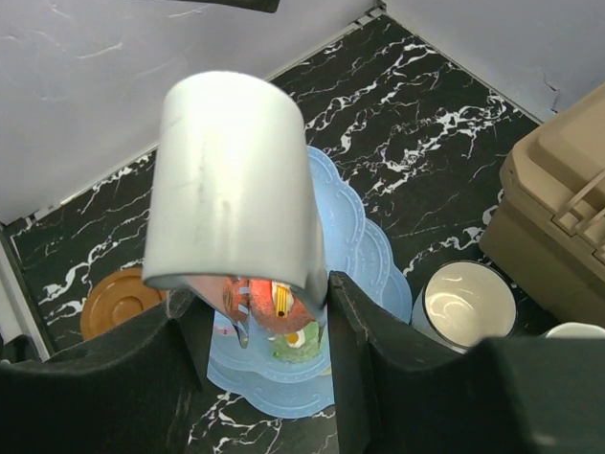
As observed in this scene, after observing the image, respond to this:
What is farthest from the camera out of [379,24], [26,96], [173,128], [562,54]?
[379,24]

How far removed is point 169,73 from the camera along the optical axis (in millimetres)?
616

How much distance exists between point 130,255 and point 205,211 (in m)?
0.51

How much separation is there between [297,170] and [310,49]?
0.67m

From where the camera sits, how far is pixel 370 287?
1.261ft

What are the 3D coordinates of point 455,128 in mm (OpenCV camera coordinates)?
(222, -143, 609)

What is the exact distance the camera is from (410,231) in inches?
21.20

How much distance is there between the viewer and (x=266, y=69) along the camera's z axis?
70.0 centimetres

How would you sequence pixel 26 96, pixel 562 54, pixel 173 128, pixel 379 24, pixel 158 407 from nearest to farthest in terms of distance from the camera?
pixel 158 407
pixel 173 128
pixel 26 96
pixel 562 54
pixel 379 24

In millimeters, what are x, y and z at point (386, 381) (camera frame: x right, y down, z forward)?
(13, 23, 62)

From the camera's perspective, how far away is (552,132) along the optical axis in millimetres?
336

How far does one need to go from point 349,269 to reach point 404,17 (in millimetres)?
595

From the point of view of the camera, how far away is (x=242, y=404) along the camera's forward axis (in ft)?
1.49

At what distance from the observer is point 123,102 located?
601mm

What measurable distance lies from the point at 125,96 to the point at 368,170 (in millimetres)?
367

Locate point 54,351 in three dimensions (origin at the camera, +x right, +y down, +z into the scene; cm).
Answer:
(-30.9, 15.4, 50.3)

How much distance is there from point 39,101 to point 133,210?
0.18 m

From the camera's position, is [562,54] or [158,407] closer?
[158,407]

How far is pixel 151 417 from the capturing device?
0.257ft

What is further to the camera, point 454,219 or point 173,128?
point 454,219

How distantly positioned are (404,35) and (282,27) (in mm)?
206

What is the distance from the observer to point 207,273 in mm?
90

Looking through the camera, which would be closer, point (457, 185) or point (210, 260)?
point (210, 260)
